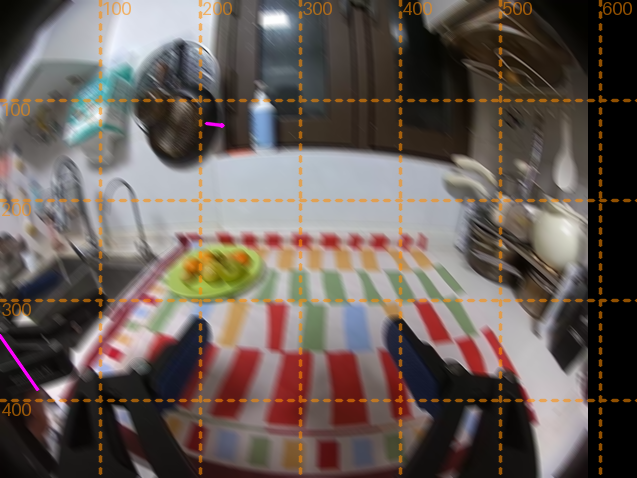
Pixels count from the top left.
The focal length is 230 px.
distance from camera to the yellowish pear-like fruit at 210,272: 43.1 centimeters
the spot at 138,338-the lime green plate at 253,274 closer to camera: the spot at 138,338
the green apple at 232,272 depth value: 42.3 centimeters
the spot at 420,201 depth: 55.3 centimeters
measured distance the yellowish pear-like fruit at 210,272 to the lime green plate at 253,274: 9.0 centimeters
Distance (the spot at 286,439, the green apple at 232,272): 31.1 centimeters
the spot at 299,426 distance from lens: 20.4 centimeters
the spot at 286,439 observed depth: 18.8 centimeters
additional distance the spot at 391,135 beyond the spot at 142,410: 49.2 centimeters
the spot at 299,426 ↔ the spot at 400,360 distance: 19.4 centimeters
